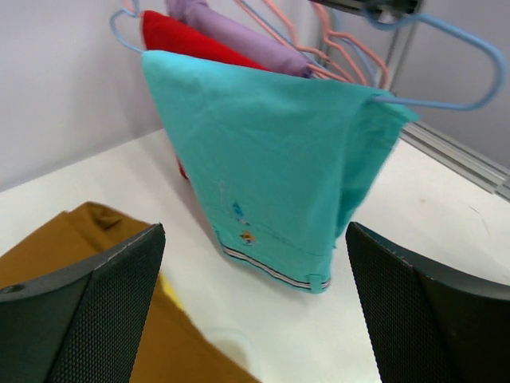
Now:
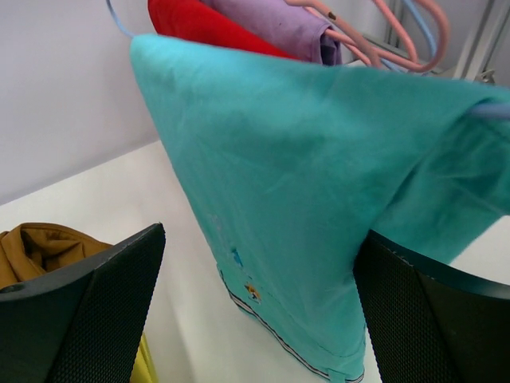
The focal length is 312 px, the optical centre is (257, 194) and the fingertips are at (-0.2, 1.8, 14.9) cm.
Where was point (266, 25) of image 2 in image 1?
[259, 55]
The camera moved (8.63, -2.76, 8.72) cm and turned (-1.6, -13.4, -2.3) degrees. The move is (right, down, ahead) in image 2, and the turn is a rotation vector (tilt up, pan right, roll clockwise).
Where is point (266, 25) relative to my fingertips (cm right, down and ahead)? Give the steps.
Same point in image 1: (259, 55)
Lens distortion: small
Without the rotation = (259, 55) rotated by (1.6, 13.4, 2.3) degrees = (340, 41)
Shift in x = 340 - 266 = 74 px
Pixels from centre = 340 - 257 = 83 px
Depth = (focal length × move right - pixels from centre × move ahead) / shift = (312 × 8.63 - 83 × 8.72) / 74 = (2692.56 - 723.76) / 74 = 1968.8 / 74 = 26.6 cm
Right of the camera = (x - centre x) × depth / focal length = (266 - 257) × 26.6 / 312 = 0.8 cm
Down from the camera = (y - centre y) × depth / focal length = (25 - 194) × 26.6 / 312 = -14.4 cm
Offset = (right, down, depth) - fingertips = (0.8, -14.4, 26.6) - (-0.2, 1.8, 14.9) = (1.0, -16.2, 11.7) cm
Would closing now pinch that exact spot? no
